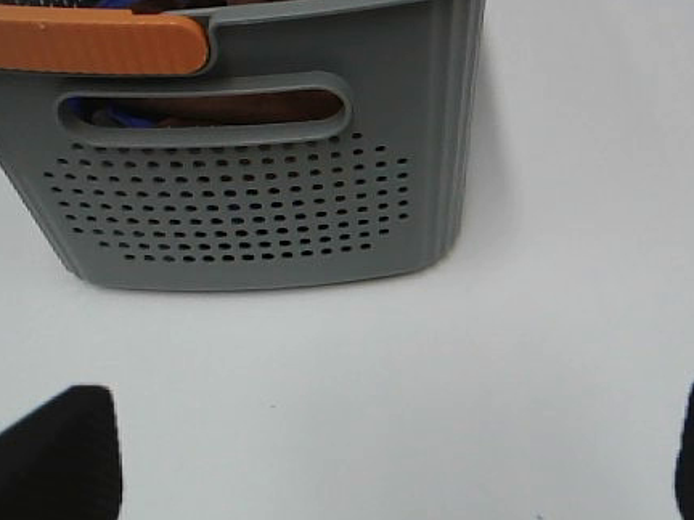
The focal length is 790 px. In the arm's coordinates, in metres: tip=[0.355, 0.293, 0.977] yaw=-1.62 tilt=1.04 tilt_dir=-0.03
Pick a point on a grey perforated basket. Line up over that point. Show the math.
Grey perforated basket: pixel (259, 188)
Going straight down, the gripper lands: below the picture
Gap right in the picture ≈ -0.067 m
Gap up in the picture ≈ 0.197 m
Picture right, in the arm's axes = (cos(yaw), sin(yaw)) = (cos(-1.62), sin(-1.62)) = (-0.049, -0.999)
Picture up, in the arm's axes = (-sin(yaw), cos(yaw)) = (0.999, -0.049)
Move = gap right × picture right + gap up × picture up = -0.067 × (-0.049, -0.999) + 0.197 × (0.999, -0.049) = (0.200, 0.057) m
Goal = tip + move = (0.355, 0.293) + (0.200, 0.057) = (0.555, 0.350) m
Length of the move = √(0.200² + 0.057²) = 0.208 m
Already lined up (within 0.02 m)? 0.208 ≥ 0.02, so no
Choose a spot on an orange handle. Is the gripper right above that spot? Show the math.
Orange handle: pixel (40, 34)
Going straight down, the gripper lands: below the picture
Gap right in the picture ≈ -0.134 m
Gap up in the picture ≈ 0.192 m
Picture right, in the arm's axes = (cos(yaw), sin(yaw)) = (cos(-1.62), sin(-1.62)) = (-0.049, -0.999)
Picture up, in the arm's axes = (-sin(yaw), cos(yaw)) = (0.999, -0.049)
Move = gap right × picture right + gap up × picture up = -0.134 × (-0.049, -0.999) + 0.192 × (0.999, -0.049) = (0.198, 0.124) m
Goal = tip + move = (0.355, 0.293) + (0.198, 0.124) = (0.553, 0.417) m
Length of the move = √(0.198² + 0.124²) = 0.234 m
Lined up (within 0.02 m)? 0.234 ≥ 0.02, so no
